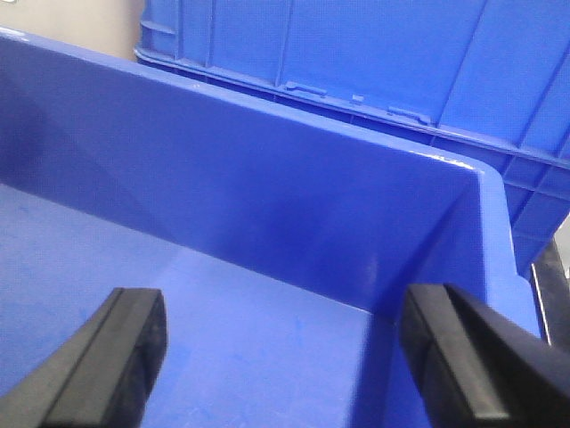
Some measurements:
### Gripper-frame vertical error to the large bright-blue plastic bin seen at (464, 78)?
up by 0.035 m

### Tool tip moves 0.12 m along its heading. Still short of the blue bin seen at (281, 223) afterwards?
yes

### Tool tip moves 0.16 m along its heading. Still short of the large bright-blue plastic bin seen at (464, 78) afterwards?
yes

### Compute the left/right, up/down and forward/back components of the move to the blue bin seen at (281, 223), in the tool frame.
right by 0.001 m, then down by 0.087 m, then forward by 0.250 m

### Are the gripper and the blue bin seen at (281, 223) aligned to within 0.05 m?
no

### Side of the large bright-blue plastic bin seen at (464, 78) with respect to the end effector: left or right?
right

